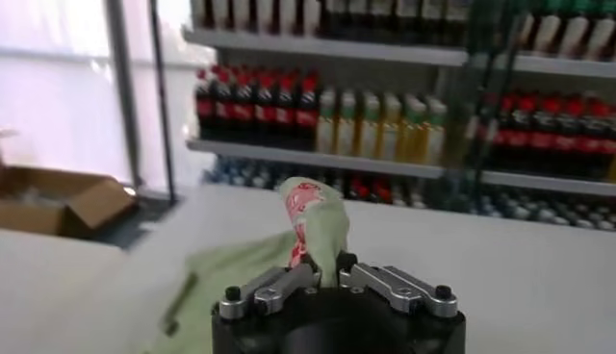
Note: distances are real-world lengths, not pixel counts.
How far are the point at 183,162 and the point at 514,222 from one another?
64.78 inches

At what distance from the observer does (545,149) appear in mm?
1015

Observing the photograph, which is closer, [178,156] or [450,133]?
[450,133]

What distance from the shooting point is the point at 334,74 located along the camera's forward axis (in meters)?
1.304

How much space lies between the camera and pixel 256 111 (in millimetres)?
1072

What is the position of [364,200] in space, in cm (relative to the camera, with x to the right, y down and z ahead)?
(19.9, 6.5, 112.6)

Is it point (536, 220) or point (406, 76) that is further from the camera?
point (406, 76)

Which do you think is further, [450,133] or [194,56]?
[194,56]

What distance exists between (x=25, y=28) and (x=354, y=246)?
2219mm

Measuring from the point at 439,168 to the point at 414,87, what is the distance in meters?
0.430

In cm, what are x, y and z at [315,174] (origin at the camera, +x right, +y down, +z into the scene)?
(2.9, -3.1, 129.6)

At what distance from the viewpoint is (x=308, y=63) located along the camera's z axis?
129.4 centimetres

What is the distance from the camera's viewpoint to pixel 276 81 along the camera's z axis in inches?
42.72

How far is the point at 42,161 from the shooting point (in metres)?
2.015

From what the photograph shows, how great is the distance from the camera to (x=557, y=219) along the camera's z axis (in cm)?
108.7

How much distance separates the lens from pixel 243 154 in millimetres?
1110

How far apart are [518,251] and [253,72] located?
0.977 meters
